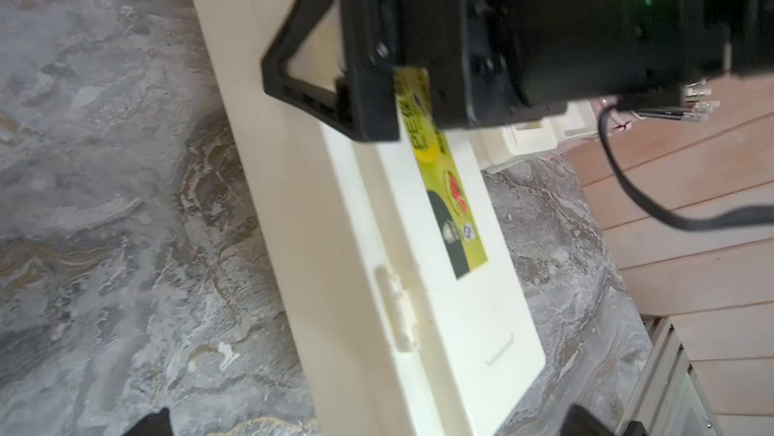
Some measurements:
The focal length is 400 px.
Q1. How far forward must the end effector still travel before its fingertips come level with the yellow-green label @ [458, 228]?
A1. around 0.088 metres

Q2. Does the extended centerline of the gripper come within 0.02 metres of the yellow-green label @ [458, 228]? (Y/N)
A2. N

